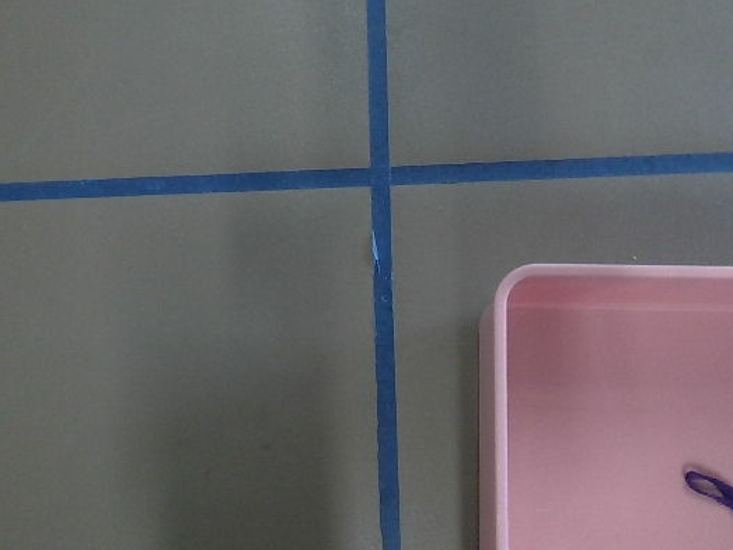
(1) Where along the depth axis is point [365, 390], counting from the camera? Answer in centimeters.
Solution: 33.3
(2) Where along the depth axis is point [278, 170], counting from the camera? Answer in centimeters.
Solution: 34.3
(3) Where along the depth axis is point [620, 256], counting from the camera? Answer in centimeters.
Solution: 33.5
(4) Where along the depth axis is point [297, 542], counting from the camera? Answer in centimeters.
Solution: 32.8
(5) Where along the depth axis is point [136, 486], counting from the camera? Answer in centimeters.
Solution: 33.3
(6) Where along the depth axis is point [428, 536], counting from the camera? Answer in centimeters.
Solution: 32.6
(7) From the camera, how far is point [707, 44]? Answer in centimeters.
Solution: 34.1
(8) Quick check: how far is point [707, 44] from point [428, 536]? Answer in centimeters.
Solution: 28.9
